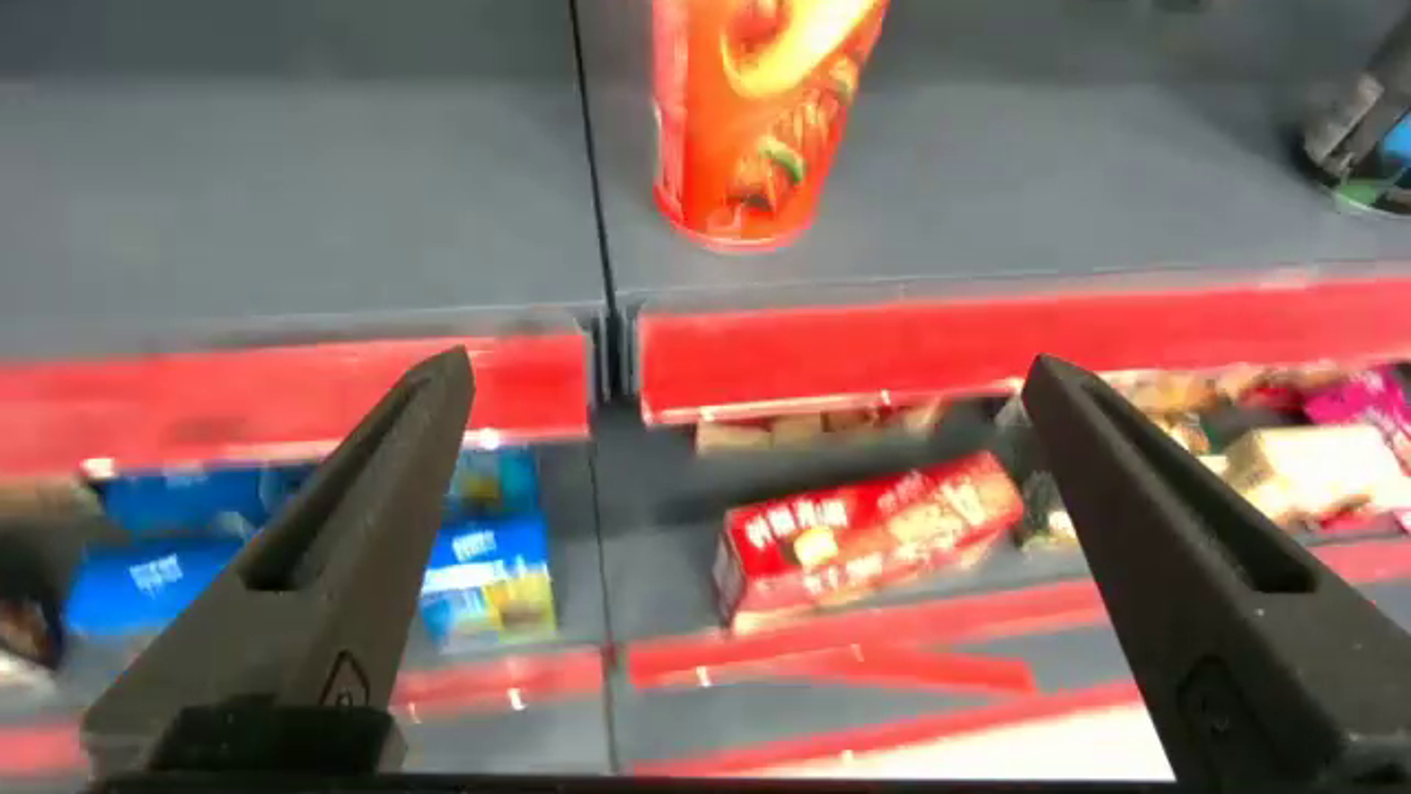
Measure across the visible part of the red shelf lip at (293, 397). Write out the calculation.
Physical size: about 3.9 cm
Opposite edges: (291, 347), (297, 455)
Apparent size = sqrt((297 - 291)^2 + (455 - 347)^2) = 108 px
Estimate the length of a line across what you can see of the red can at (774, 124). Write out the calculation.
Physical size: about 6.6 cm
Opposite edges: (658, 124), (845, 124)
Apparent size = 845 - 658 = 187 px
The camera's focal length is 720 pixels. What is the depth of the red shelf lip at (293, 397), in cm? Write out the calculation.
Distance from the camera = focal length * physical size / apparent size = 720 * 3.9 / 108 = 26.0 cm
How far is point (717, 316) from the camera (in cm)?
26.9
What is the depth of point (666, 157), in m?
0.27
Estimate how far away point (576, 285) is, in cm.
28.5
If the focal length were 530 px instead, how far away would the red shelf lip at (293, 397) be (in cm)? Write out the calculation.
Distance from the camera = focal length * physical size / apparent size = 530 * 3.9 / 108 = 19.1 cm
